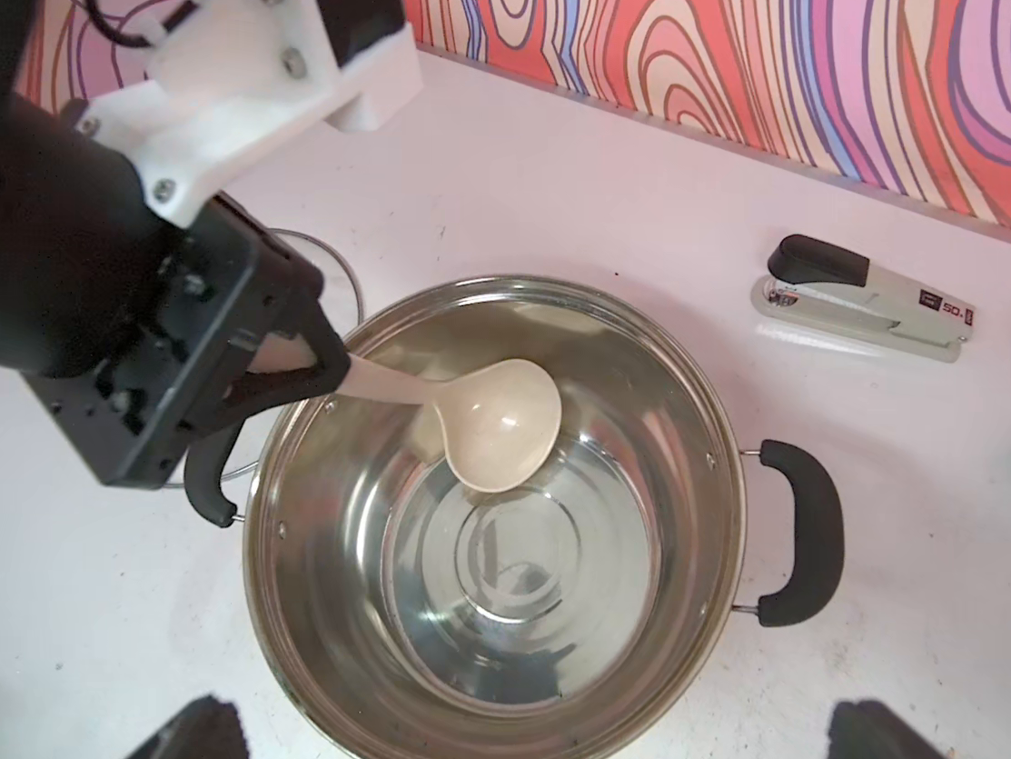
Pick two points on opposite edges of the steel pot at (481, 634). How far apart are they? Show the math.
Physical span ≈ 25.6 cm
Opposite edges: (281, 681), (709, 385)
Apparent span = sqrt((709 - 281)^2 + (681 - 385)^2) = 520 px
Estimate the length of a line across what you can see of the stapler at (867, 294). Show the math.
Physical span ≈ 5.6 cm
Opposite edges: (855, 339), (876, 264)
Apparent span = sqrt((876 - 855)^2 + (339 - 264)^2) = 78 px
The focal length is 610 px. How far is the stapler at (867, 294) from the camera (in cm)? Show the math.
Depth = focal length * physical span / apparent span = 610 * 5.6 / 78 = 43.8 cm
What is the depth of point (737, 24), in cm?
54.6
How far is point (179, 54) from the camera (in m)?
0.153
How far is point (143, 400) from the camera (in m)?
0.152
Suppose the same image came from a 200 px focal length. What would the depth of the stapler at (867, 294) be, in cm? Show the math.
Depth = focal length * physical span / apparent span = 200 * 5.6 / 78 = 14.4 cm
